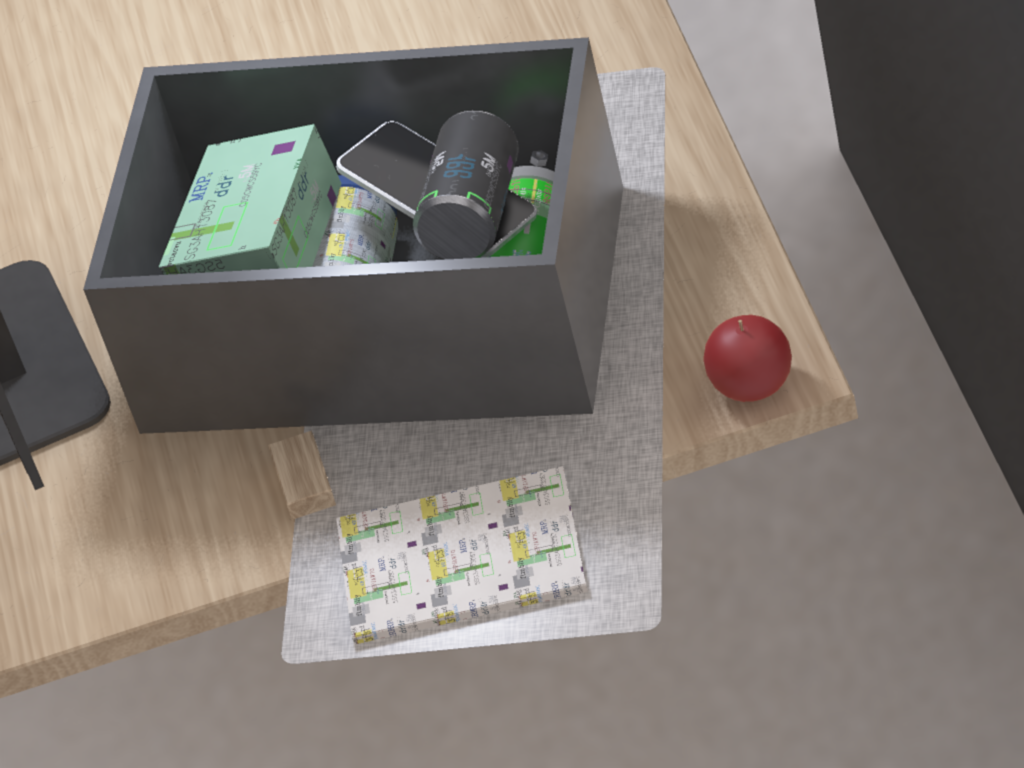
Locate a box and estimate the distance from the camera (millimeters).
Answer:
(255,205), 2873 millimeters

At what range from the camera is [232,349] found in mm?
2849

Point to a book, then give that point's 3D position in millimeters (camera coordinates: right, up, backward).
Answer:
[460,555], at (-40, -133, -2767)

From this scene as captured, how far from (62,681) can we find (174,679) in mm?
132

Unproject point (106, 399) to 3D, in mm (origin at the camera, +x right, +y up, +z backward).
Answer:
(-336, -13, -2960)

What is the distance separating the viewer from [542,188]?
293.3 cm

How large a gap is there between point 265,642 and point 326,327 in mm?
1246

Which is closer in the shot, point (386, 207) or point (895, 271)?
point (386, 207)

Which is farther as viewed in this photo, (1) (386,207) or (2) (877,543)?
(2) (877,543)

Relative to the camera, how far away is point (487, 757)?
383.8 cm

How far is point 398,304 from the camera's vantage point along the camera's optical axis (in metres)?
2.788

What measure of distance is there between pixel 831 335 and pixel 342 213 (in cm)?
132.4

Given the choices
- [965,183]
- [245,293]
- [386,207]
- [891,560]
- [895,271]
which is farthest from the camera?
[895,271]

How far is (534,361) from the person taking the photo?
9.247ft

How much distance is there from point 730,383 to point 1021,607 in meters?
1.134

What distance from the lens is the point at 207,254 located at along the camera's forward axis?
284.0 cm

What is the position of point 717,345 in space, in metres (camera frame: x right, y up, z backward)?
(0.161, 0.030, -2.800)

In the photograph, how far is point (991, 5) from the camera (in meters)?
3.244

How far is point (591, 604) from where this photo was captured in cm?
271.9
